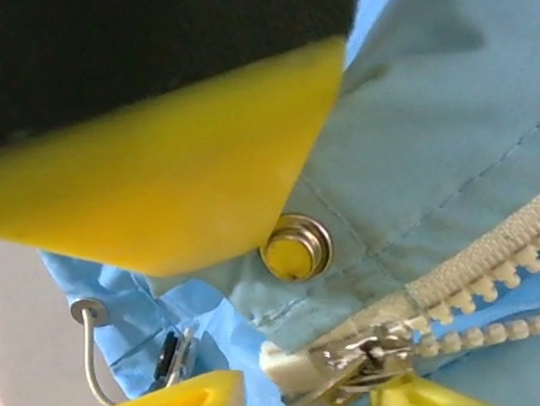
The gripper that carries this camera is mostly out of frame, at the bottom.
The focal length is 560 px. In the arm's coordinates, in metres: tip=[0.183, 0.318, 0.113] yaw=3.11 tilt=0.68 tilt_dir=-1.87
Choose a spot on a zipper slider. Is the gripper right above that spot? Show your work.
Zipper slider: pixel (366, 361)
Where the gripper would land: (307, 398)
Offset right in the picture ≈ 0.006 m
Offset up in the picture ≈ 0.007 m
Picture right, in the arm's axes = (cos(yaw), sin(yaw)) = (cos(3.11), sin(3.11)) = (-1.000, 0.032)
Picture up, in the arm's axes = (-sin(yaw), cos(yaw)) = (-0.032, -1.000)
Move = offset right * picture right + offset up * picture up = 0.006 * (-1.000, 0.032) + 0.007 * (-0.032, -1.000) = (-0.006, -0.007) m
Target = tip + move = (0.183, 0.318) + (-0.006, -0.007) = (0.177, 0.311) m
Length of the move = sqrt((-0.006)^2 + (-0.007)^2) = 0.009 m
Lined up (within 0.02 m)? 0.009 < 0.02, so yes
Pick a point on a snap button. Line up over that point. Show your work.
Snap button: pixel (297, 249)
Where the gripper would land: (307, 398)
Offset right in the picture ≈ -0.007 m
Offset up in the picture ≈ 0.023 m
Picture right, in the arm's axes = (cos(yaw), sin(yaw)) = (cos(3.11), sin(3.11)) = (-1.000, 0.032)
Picture up, in the arm's axes = (-sin(yaw), cos(yaw)) = (-0.032, -1.000)
Move = offset right * picture right + offset up * picture up = -0.007 * (-1.000, 0.032) + 0.023 * (-0.032, -1.000) = (0.006, -0.023) m
Target = tip + move = (0.183, 0.318) + (0.006, -0.023) = (0.189, 0.295) m
Length of the move = sqrt(0.006^2 + (-0.023)^2) = 0.024 m
Lined up before the move (within 0.02 m)? 0.024 >= 0.02, so no
